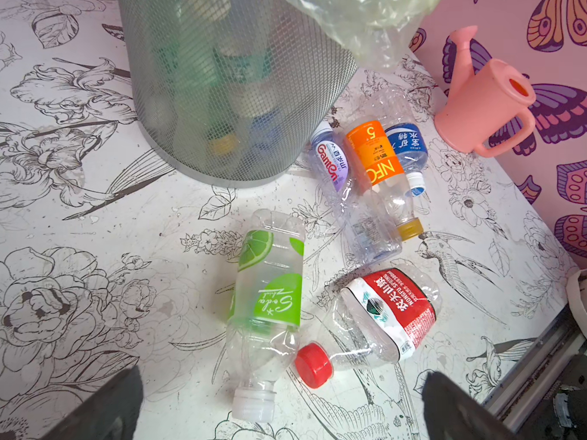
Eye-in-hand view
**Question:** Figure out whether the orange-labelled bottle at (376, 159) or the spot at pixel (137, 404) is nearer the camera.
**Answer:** The spot at pixel (137, 404)

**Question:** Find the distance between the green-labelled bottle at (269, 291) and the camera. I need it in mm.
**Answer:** Roughly 239 mm

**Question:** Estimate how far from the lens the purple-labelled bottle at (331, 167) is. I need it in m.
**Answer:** Roughly 0.358 m

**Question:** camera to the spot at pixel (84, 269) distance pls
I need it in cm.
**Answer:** Roughly 24.3 cm

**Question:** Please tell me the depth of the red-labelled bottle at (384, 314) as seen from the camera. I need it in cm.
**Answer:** Roughly 29.9 cm

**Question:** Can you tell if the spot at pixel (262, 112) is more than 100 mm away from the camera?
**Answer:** Yes

